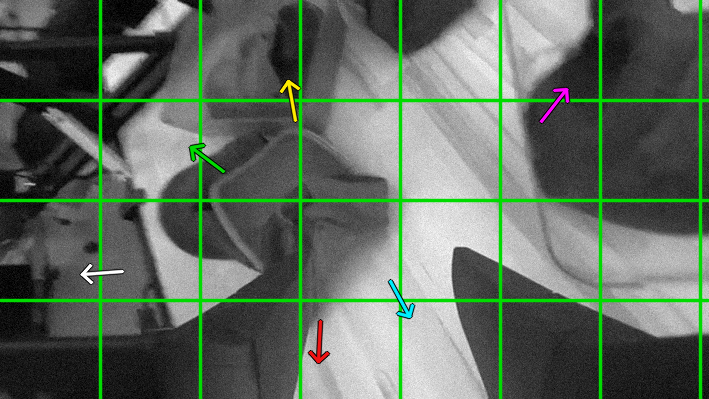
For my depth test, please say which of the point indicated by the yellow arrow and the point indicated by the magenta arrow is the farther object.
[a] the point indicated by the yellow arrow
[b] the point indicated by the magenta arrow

[a] the point indicated by the yellow arrow

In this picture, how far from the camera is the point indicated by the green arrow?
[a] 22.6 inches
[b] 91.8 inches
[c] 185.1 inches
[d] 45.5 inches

[a] 22.6 inches

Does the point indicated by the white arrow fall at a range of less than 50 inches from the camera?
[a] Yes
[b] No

[b] No

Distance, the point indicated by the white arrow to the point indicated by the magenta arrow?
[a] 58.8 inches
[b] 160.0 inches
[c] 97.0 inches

[c] 97.0 inches

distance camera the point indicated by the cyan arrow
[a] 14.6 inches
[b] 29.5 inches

[a] 14.6 inches

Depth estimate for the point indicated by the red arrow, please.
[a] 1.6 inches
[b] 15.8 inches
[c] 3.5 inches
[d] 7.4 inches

[b] 15.8 inches

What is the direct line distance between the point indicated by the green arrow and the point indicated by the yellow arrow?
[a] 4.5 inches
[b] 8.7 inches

[b] 8.7 inches

